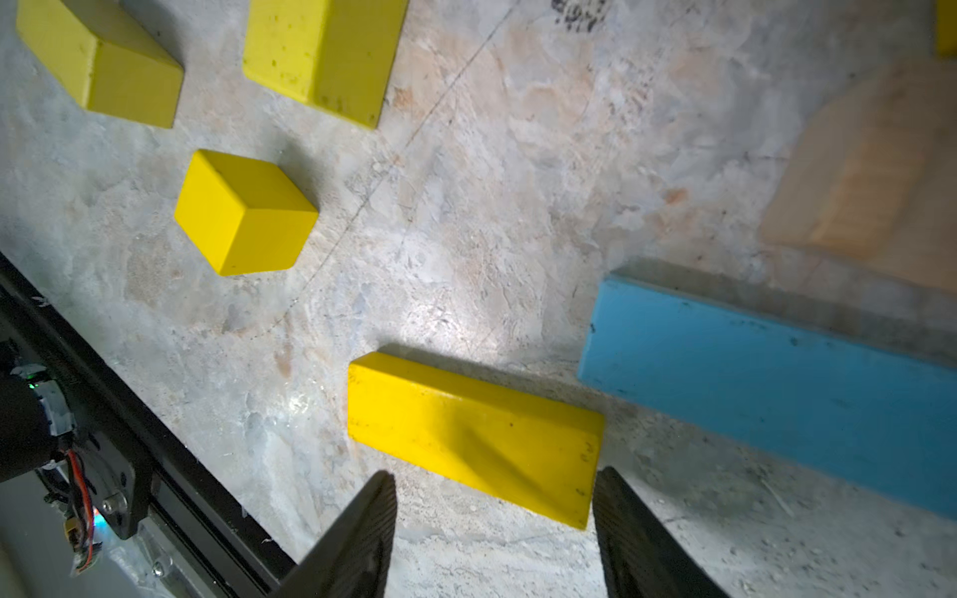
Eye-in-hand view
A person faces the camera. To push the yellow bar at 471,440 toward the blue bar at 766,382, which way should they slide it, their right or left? left
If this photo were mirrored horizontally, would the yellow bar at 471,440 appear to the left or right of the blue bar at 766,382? right
